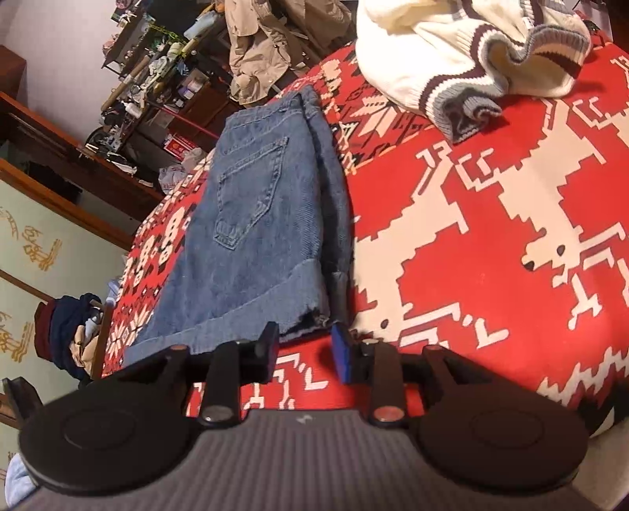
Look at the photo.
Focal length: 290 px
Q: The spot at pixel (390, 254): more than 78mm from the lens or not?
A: yes
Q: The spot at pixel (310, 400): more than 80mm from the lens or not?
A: yes
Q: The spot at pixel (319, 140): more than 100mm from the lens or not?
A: yes
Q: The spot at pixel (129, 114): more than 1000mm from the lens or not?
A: yes
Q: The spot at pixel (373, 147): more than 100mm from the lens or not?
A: yes
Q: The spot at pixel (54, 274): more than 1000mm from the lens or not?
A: yes
